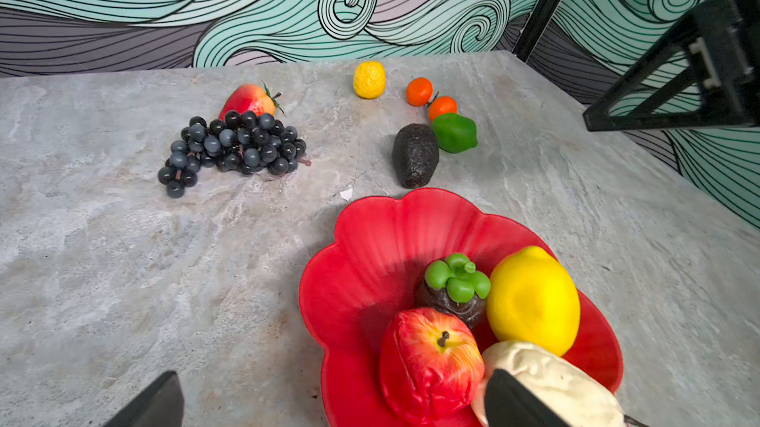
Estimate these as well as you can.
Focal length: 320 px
Prompt: If a vertical line through the gripper splits the frame and I delete the piece holding the strawberry seen at 248,97, is it the left or right piece that gets deleted?
Response: left

Prompt: Suppose the picture is reflected across a vertical line. Would the strawberry seen at 248,97 then sit to the right or left of the avocado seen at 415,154?
Response: right

Prompt: When the gripper slides sideways to push the avocado, which side of the gripper leads, right or left, from the camera's view?
Response: right

Prompt: Does the strawberry seen at 248,97 miss out on being the more distant of it and the red apple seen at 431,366 from the lens?
Response: no

